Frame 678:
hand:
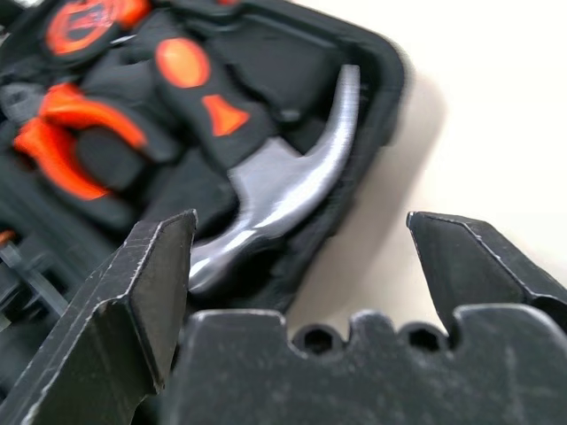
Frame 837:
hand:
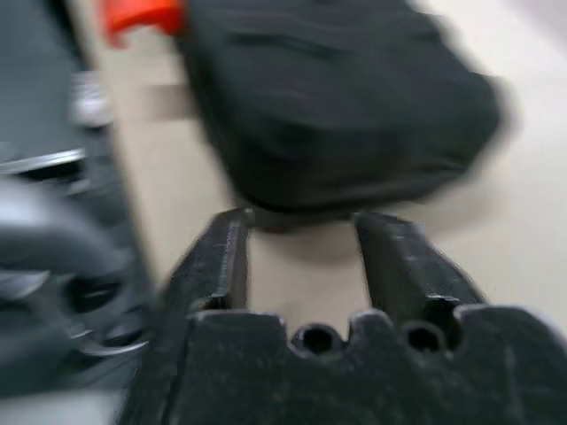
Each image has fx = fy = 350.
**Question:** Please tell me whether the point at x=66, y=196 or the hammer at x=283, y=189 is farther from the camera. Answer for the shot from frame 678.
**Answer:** The point at x=66, y=196

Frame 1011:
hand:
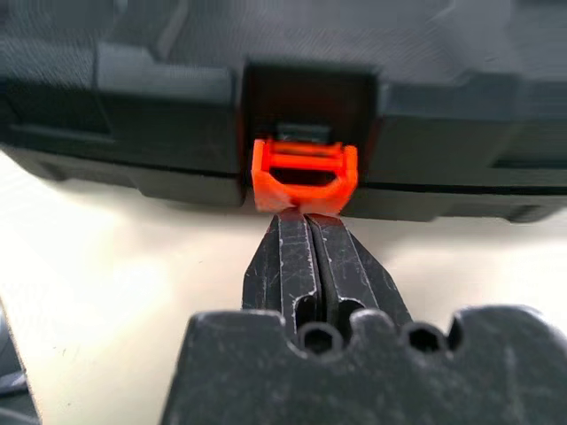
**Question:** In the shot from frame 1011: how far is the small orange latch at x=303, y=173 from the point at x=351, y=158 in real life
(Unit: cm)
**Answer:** 1.4 centimeters

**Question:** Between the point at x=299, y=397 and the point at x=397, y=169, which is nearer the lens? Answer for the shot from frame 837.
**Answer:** The point at x=299, y=397

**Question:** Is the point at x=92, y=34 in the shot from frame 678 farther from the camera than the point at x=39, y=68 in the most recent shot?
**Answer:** Yes

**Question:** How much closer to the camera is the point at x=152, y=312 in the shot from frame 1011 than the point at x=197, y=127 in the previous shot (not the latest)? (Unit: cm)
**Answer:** 7.9 centimeters

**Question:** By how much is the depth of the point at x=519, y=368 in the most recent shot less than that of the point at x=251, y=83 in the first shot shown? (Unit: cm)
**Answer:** 11.5 centimeters

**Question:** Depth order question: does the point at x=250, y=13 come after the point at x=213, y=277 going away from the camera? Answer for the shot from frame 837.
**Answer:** Yes

